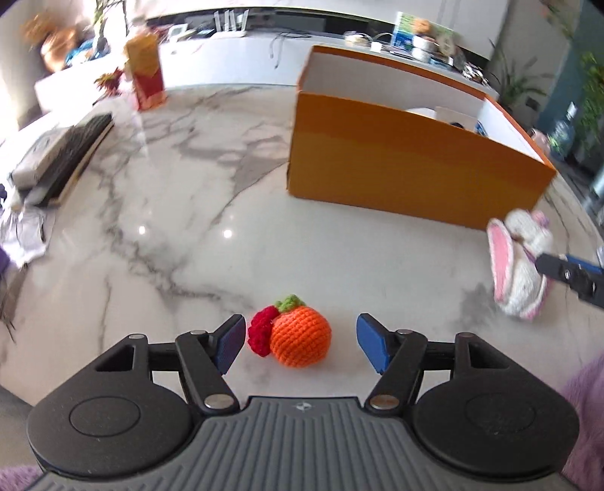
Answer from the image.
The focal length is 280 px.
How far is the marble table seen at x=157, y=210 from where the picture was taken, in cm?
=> 26.0 cm
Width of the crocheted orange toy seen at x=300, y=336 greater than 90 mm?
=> no
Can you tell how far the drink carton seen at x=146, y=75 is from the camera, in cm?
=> 35.3 cm
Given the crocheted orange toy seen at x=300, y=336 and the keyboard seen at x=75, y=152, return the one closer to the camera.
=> the crocheted orange toy
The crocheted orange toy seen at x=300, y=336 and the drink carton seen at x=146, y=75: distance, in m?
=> 0.478 m
